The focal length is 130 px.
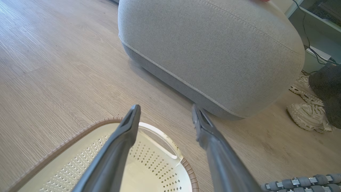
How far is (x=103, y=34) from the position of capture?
675mm

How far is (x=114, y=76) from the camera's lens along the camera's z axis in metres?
0.521

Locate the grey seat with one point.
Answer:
(213, 53)

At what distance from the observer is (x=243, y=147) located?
0.484 metres

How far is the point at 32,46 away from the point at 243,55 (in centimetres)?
75.4

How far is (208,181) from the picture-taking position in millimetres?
373

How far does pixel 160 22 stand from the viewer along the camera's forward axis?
0.364 m

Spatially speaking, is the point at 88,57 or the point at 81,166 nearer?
the point at 81,166

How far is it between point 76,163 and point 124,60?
0.460 metres

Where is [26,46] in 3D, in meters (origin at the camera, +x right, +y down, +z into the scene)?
(-0.563, -0.177, 0.483)

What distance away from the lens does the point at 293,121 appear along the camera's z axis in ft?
2.207

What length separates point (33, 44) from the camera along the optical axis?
0.500 m

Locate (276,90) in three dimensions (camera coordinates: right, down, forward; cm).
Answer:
(28.0, -0.2, 33.3)

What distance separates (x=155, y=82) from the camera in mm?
566

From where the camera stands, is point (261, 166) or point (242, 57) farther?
point (261, 166)

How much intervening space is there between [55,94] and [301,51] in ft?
2.273

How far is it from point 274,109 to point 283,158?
0.915ft

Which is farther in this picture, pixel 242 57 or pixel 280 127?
pixel 280 127
